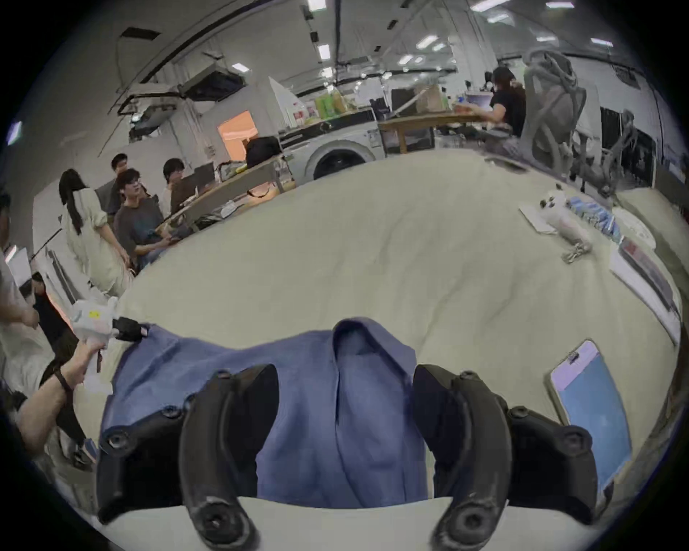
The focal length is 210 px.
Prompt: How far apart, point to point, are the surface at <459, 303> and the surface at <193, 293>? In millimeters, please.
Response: about 504 millimeters

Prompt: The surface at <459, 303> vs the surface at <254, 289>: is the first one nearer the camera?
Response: yes

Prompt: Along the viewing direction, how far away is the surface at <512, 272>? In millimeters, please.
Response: about 190 millimeters

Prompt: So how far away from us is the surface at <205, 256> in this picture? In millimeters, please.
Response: about 559 millimeters

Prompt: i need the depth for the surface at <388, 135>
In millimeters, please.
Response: about 1036 millimeters

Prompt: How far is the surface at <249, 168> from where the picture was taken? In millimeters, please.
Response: about 1035 millimeters

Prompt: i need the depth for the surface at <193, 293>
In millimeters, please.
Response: about 388 millimeters

